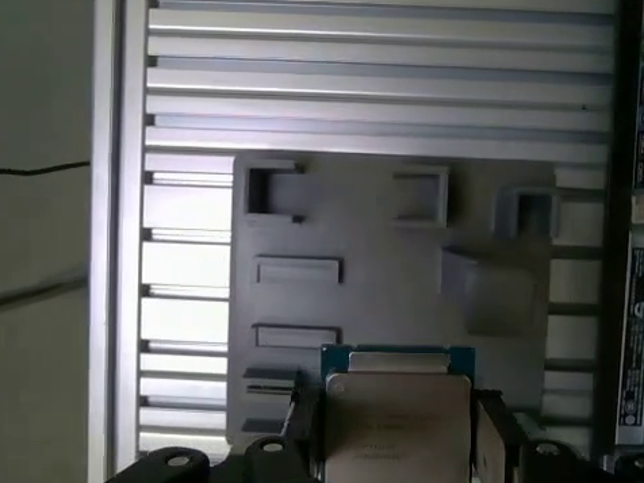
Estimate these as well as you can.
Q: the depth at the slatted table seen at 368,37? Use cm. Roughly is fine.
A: About 36 centimeters
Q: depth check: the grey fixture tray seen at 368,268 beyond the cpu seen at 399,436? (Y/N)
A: Y
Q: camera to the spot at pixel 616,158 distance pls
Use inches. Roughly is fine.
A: About 13 inches
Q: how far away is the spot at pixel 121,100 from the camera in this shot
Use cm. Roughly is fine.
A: About 38 centimeters
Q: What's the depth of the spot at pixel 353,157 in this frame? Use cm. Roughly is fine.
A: About 36 centimeters
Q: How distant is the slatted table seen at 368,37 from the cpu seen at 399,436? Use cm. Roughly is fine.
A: About 29 centimeters
